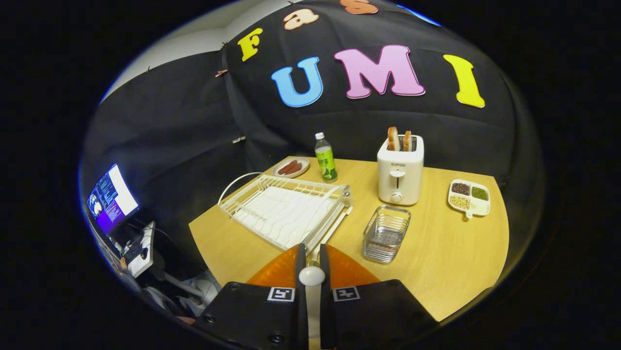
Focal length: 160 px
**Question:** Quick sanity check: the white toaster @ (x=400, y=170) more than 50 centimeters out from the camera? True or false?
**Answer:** False

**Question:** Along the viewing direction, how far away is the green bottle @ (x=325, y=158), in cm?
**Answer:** 54 centimeters

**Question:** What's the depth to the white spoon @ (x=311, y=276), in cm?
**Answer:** 8 centimeters

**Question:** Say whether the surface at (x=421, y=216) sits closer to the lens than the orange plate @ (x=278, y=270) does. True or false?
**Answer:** False

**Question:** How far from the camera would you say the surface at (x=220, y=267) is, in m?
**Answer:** 0.32 meters

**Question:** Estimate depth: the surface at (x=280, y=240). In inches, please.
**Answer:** 15 inches

